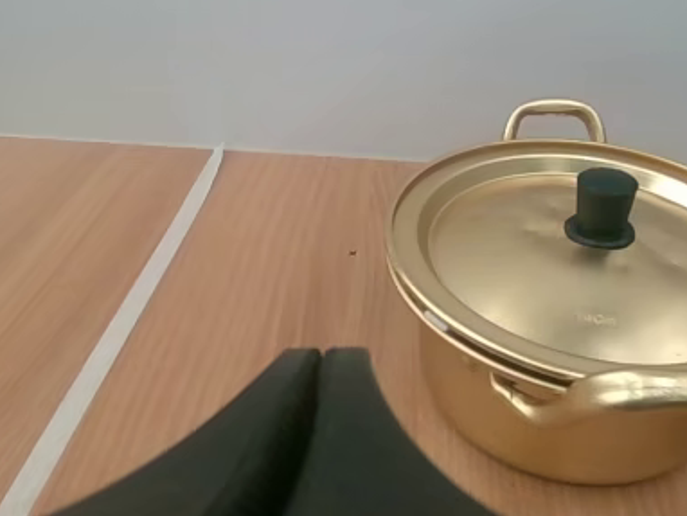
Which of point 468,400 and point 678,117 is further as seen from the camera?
point 678,117

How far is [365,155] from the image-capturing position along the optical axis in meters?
0.495

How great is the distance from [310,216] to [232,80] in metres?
0.115

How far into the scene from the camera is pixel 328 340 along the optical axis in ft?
1.118

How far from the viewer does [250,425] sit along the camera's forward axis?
0.094 metres

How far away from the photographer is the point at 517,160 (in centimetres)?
33.0

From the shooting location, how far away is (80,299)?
14.44 inches

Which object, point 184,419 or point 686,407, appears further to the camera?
point 184,419

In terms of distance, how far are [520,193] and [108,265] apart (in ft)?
0.732

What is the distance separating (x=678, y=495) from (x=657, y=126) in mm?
274

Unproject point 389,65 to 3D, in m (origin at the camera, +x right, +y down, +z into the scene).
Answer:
(0.030, -0.126, 0.452)

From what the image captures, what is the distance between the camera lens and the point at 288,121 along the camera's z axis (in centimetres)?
48.6

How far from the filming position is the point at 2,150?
19.83 inches

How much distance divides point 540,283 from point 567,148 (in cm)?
10.8

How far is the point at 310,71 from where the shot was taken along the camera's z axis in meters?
0.461

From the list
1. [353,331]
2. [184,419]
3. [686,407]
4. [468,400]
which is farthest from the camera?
[353,331]

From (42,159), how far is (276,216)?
17.8cm

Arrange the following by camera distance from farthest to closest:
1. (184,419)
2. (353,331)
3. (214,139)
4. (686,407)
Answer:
(214,139) → (353,331) → (184,419) → (686,407)

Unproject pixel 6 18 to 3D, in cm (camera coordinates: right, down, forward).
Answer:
(-21.8, -15.5, 46.5)

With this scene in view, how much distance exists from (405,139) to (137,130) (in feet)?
0.621

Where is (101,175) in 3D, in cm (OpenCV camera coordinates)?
(-15.8, -5.5, 47.4)

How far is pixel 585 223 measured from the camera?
269 millimetres

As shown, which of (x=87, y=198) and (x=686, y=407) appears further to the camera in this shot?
(x=87, y=198)
